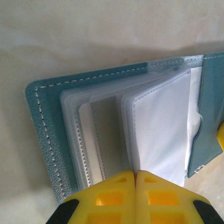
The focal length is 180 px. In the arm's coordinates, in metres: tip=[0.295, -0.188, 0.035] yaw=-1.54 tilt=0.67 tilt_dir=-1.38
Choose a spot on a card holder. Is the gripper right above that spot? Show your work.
Card holder: at (44, 121)
Going straight down, the gripper lands at: (125, 171)
Gap right in the picture ≈ -0.034 m
Gap up in the picture ≈ 0.035 m
Picture right, in the arm's axes = (cos(yaw), sin(yaw)) = (cos(-1.54), sin(-1.54)) = (0.031, -1.000)
Picture up, in the arm's axes = (-sin(yaw), cos(yaw)) = (1.000, 0.031)
Move = gap right · picture right + gap up · picture up = -0.034 · (0.031, -1.000) + 0.035 · (1.000, 0.031) = (0.034, 0.035) m
Target = tip + move = (0.295, -0.188) + (0.034, 0.035) = (0.329, -0.153) m
Distance to move = √(0.034² + 0.035²) = 0.049 m
Lined up (within 0.02 m)? 0.049 ≥ 0.02, so no
